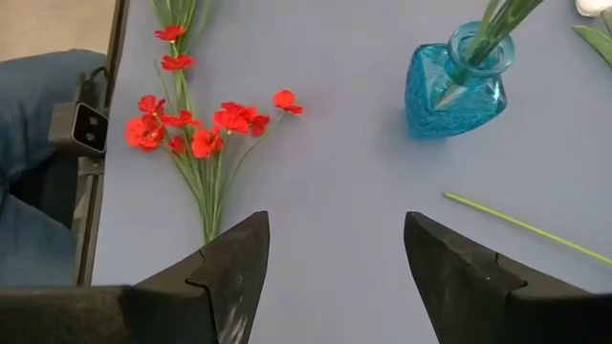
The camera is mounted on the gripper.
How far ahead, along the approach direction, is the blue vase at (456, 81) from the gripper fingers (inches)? About 5.9 inches.
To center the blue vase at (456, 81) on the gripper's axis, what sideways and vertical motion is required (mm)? Right 101 millimetres, up 38 millimetres.
